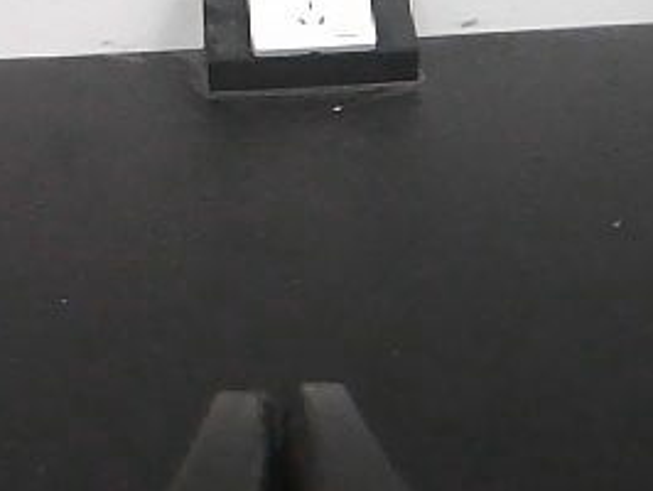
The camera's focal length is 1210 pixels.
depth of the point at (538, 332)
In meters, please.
0.563
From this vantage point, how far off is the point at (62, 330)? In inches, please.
22.2
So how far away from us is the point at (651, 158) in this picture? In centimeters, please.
72.4
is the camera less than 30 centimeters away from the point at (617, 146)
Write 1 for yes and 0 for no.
0
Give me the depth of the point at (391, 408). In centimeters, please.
51.2
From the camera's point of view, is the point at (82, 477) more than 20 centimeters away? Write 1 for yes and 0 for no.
1
